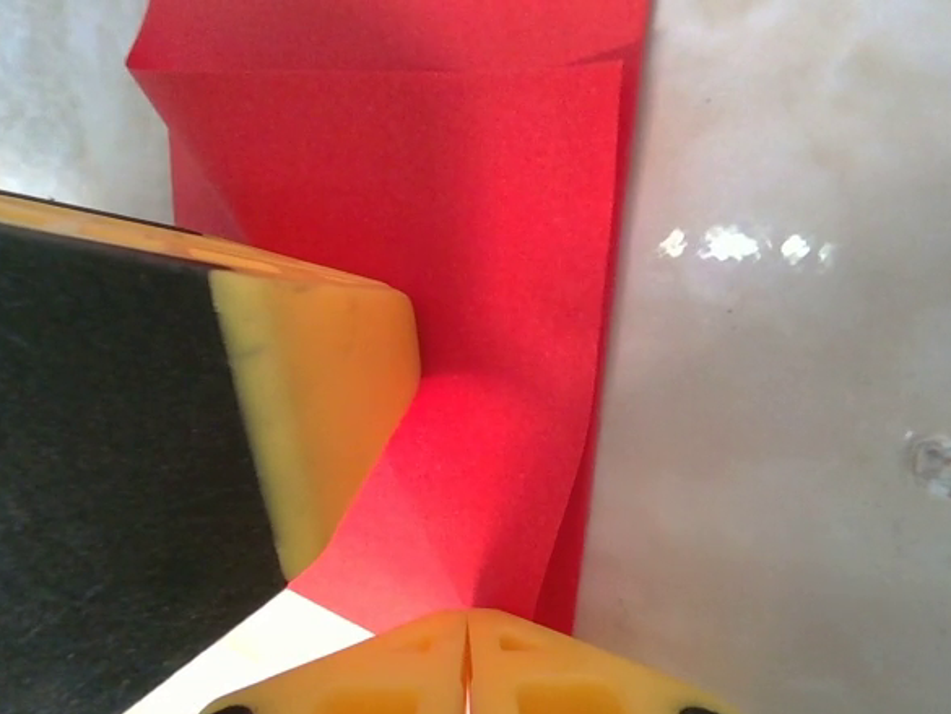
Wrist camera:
Q: how far are the fingertips from the red paper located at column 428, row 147? Reply in plain English.
2.8 in away.
